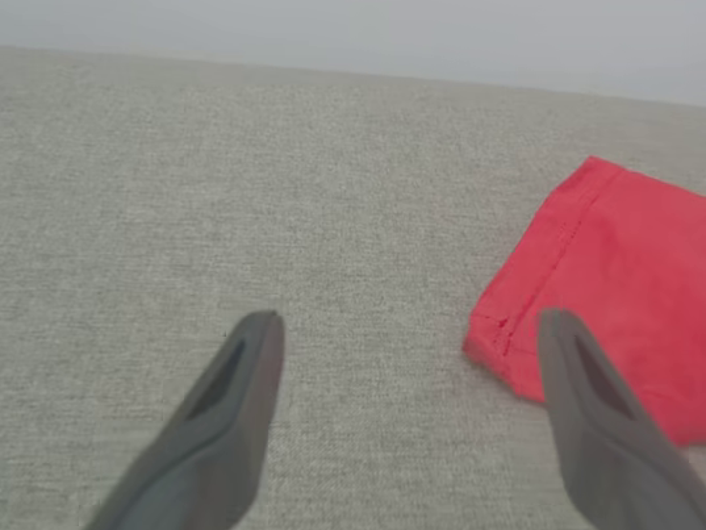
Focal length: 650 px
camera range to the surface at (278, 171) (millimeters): 303
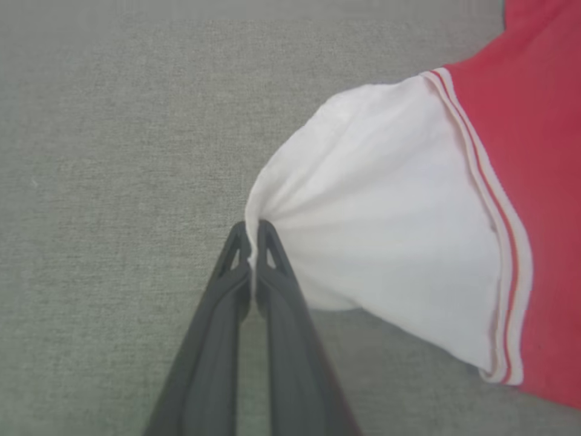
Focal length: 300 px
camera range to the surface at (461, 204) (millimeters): 165
